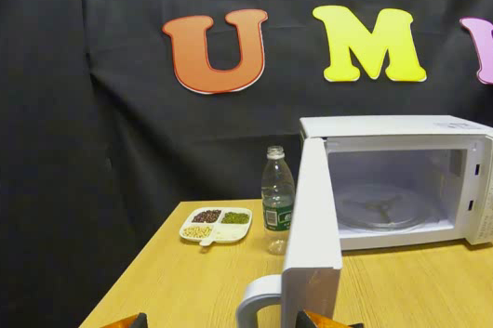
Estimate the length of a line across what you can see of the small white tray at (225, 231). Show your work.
Physical size ≈ 16.5 cm
Edge pixels: (180, 226), (249, 226)
Size in the image = 249 - 180 = 69 px
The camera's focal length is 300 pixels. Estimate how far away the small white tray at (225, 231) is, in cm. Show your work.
Depth = focal length * physical size / size in the image = 300 * 16.5 / 69 = 71.7 cm
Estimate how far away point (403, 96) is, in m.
0.803
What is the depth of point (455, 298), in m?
0.347
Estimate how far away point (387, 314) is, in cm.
36.0
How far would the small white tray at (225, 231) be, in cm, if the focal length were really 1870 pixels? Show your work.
Depth = focal length * physical size / size in the image = 1870 * 16.5 / 69 = 447.2 cm
